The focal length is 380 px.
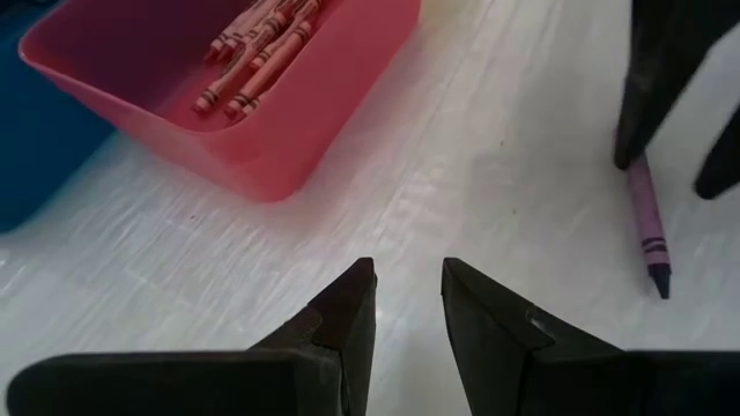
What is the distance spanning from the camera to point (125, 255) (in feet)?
0.604

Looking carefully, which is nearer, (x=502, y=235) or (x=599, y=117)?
(x=502, y=235)

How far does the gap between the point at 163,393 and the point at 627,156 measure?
0.189 metres

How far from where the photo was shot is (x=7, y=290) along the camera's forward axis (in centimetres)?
18.0

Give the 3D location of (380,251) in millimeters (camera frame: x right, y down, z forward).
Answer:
(4, 18, 175)

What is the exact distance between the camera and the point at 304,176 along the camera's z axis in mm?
194

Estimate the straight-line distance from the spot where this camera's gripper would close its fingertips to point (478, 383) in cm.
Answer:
3.7

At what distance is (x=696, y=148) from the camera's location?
0.185 metres

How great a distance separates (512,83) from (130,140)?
22.7 centimetres

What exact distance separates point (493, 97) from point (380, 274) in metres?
0.121

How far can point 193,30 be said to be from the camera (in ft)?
0.769

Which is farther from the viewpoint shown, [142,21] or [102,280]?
[142,21]

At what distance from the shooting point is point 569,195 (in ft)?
0.589

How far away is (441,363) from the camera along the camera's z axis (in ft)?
0.491

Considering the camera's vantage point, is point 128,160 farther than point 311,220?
Yes

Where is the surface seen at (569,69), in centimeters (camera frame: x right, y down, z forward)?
(11.5, -8.4, 21.7)

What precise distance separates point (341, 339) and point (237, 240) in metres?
0.135

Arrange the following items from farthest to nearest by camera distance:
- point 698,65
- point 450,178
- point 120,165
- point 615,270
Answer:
point 120,165, point 450,178, point 615,270, point 698,65

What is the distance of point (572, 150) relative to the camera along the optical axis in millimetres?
191

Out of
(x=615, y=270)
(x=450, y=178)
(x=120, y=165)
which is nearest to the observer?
(x=615, y=270)

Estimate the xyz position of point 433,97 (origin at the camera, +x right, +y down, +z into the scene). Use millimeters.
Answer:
(35, -67, 216)

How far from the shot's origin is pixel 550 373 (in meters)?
0.052

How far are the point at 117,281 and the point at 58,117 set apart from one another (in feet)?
0.296

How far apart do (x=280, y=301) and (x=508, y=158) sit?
132 mm

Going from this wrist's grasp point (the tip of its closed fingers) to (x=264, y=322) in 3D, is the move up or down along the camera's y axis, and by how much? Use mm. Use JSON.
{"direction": "down", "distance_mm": 29}

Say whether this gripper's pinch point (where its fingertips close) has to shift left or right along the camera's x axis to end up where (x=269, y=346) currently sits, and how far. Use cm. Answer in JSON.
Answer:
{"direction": "left", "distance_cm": 2.7}

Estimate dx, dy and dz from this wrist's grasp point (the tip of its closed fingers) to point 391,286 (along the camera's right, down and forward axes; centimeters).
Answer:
(-0.2, 1.3, 5.7)
